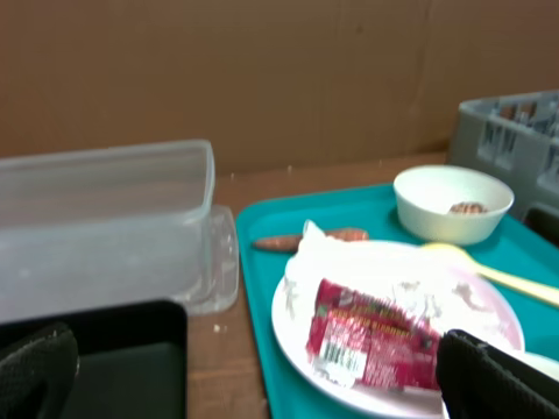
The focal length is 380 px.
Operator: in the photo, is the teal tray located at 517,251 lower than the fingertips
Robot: no
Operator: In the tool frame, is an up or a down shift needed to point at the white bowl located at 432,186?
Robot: down
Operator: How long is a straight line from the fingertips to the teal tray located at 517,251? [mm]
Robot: 398 mm
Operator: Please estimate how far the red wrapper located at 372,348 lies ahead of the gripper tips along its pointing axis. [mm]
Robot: 118 mm
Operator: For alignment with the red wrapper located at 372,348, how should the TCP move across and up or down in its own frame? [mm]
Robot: right: 78 mm, down: 124 mm
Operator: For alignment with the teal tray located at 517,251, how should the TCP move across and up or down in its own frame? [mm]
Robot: right: 268 mm, down: 136 mm
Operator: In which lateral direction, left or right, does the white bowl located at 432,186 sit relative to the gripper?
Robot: right
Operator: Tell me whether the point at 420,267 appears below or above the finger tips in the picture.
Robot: above
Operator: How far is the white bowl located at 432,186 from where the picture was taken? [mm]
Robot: 461 mm
